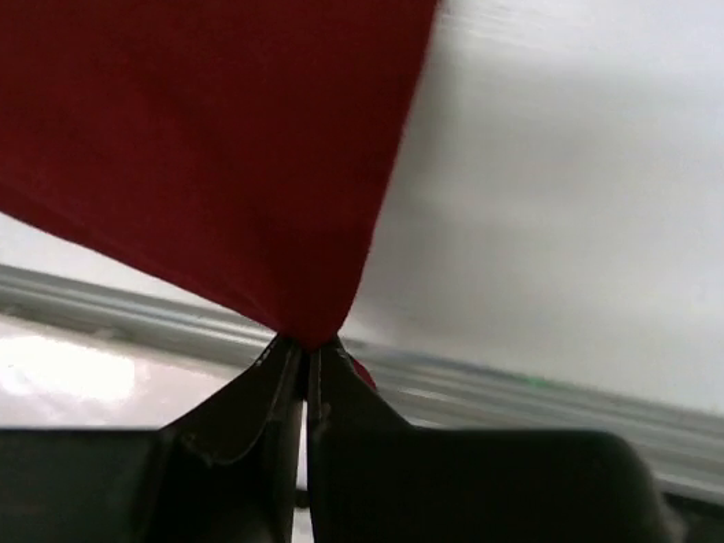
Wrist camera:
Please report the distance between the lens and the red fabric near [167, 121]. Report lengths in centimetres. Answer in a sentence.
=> Seen from the camera, the red fabric near [167, 121] lies at a depth of 18.8 centimetres.
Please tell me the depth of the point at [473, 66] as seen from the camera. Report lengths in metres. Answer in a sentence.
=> From the viewpoint of this photo, the point at [473, 66] is 0.172 metres away.
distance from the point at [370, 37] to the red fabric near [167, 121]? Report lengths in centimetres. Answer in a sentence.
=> The red fabric near [167, 121] lies at a distance from the point at [370, 37] of about 7.8 centimetres.
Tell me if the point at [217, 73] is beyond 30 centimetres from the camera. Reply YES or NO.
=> NO.
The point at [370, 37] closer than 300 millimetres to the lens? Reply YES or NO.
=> YES.
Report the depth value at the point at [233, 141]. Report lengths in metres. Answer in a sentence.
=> From where the picture was taken, the point at [233, 141] is about 0.188 metres away.
